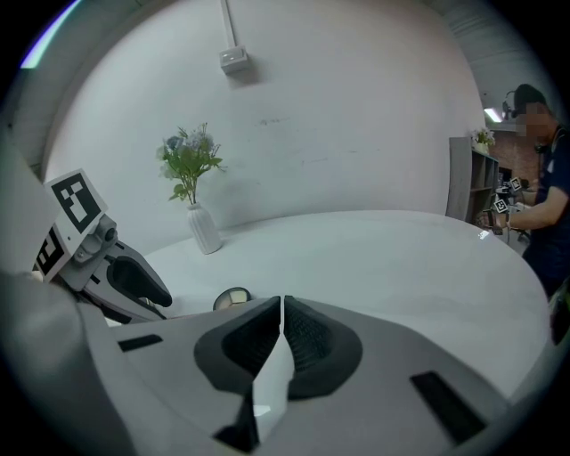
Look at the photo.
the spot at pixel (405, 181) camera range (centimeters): 42.7
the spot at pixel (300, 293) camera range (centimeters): 15.7
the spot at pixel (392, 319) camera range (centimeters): 9.6
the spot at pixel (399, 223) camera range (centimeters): 25.2
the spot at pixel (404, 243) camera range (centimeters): 19.0
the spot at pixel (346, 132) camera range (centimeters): 36.5
